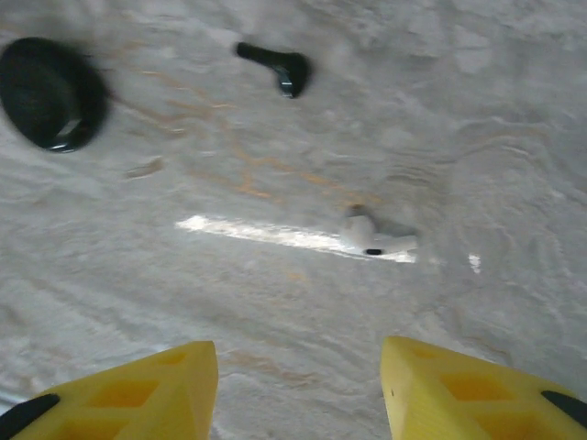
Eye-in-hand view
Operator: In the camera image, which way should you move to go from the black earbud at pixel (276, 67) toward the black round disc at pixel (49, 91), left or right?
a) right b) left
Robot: b
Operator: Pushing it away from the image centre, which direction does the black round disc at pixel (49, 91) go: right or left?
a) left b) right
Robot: a
